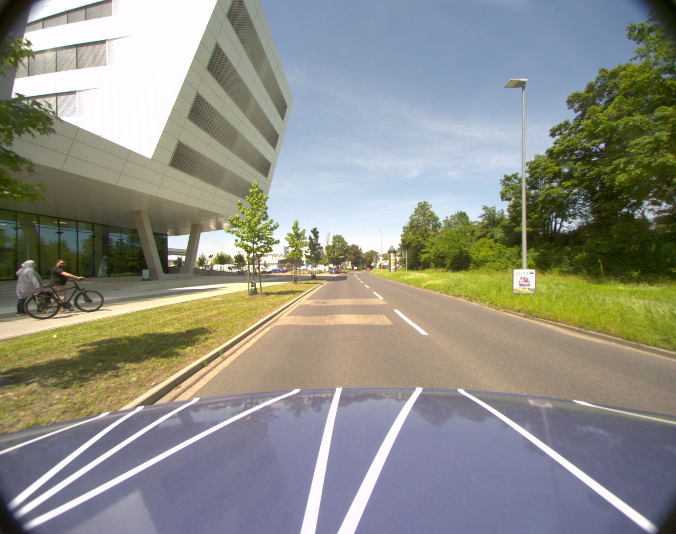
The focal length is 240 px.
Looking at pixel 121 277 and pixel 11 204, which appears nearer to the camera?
pixel 11 204

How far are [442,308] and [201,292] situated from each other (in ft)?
47.8

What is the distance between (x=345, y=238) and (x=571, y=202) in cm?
4797

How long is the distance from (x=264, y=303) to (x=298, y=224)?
446 inches

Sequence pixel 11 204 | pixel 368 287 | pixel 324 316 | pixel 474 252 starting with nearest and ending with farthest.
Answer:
pixel 11 204 < pixel 324 316 < pixel 368 287 < pixel 474 252

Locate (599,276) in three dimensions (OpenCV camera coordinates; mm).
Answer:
(18506, 495, 16848)

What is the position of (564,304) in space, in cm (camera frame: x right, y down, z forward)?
(642, 98, 677)

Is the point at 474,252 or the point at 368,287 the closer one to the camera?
the point at 368,287

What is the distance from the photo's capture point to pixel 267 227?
1153 centimetres

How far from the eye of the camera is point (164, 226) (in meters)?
28.9

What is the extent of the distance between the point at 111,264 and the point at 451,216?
8921cm

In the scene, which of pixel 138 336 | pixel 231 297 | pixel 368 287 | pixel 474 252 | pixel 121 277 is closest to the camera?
pixel 138 336

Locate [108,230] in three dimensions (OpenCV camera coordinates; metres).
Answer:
(-31.57, -5.39, 32.45)

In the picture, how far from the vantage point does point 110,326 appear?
6.30m

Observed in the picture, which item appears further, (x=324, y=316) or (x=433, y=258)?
(x=433, y=258)

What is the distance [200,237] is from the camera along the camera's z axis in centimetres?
3018

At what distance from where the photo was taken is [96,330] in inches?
229

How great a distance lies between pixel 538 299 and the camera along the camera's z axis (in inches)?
302

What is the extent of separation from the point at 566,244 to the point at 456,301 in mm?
20615

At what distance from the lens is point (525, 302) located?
8064mm

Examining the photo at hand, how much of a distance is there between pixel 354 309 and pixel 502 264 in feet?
91.7

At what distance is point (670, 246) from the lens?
13.8 m

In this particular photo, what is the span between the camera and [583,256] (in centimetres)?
1930
